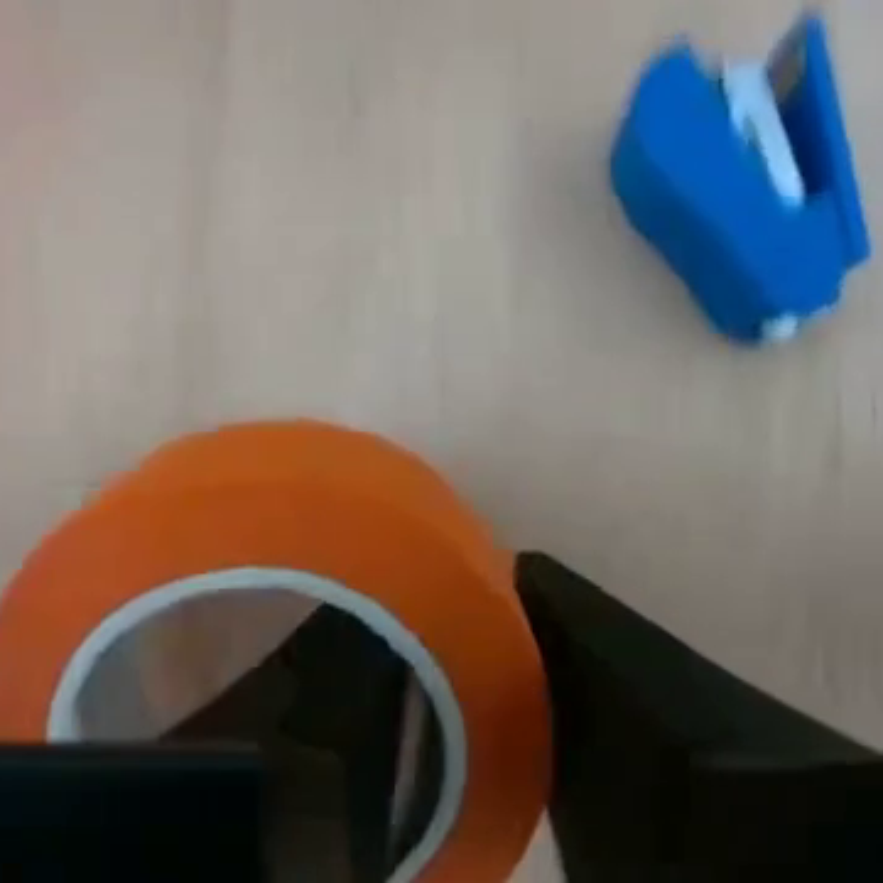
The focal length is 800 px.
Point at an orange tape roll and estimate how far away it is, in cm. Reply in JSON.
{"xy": [295, 506], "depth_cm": 7.5}
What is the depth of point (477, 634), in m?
0.077
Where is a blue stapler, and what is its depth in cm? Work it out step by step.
Position in the image: (732, 163)
Opposite edges: (712, 73), (768, 342)
Size in the image = √((768 - 712)² + (342 - 73)²) = 275 px
Actual size ≈ 3.6 cm
Distance = focal length × actual size / size in the image = 800 × 3.6 / 275 = 10.5 cm
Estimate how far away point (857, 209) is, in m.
0.100
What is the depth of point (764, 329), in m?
0.106
